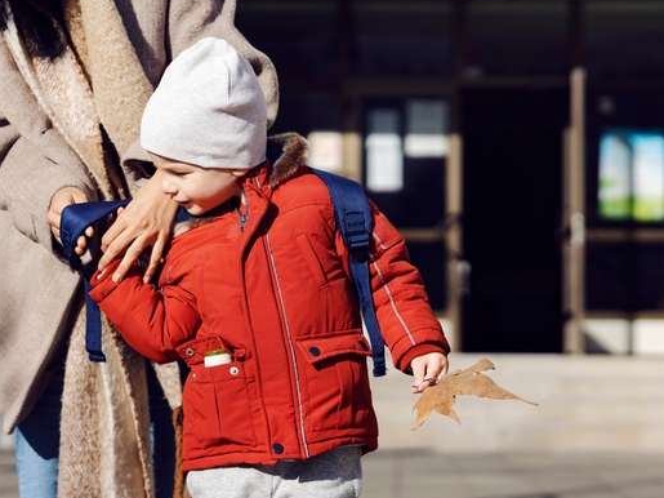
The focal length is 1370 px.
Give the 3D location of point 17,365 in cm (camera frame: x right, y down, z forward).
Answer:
(-70, 26, 303)

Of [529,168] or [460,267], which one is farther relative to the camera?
[529,168]

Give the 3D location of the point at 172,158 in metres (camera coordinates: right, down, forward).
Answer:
(-0.31, -0.17, 2.62)

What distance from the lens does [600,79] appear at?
13.2 m

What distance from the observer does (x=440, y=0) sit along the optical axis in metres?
13.3

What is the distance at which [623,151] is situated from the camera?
13.1 meters

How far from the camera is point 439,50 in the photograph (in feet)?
43.7

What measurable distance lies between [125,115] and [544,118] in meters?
11.4

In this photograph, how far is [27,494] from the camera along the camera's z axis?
311 centimetres

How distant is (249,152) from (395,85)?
10681mm

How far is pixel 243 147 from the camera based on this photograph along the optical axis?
2.63 m

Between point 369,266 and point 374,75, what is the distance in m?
10.7

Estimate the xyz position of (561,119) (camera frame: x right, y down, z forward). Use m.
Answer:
(2.26, -1.27, 13.58)

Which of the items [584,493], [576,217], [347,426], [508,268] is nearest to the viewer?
[347,426]

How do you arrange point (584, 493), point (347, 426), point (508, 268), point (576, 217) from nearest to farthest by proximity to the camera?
1. point (347, 426)
2. point (584, 493)
3. point (576, 217)
4. point (508, 268)

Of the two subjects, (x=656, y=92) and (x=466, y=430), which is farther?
(x=656, y=92)

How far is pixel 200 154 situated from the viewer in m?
2.61

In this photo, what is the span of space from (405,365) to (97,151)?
848 mm

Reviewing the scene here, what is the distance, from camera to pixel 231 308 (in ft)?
8.55

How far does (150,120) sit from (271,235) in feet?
1.06

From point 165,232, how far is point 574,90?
10.8m

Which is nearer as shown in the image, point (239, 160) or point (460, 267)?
point (239, 160)

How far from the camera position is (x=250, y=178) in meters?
2.69
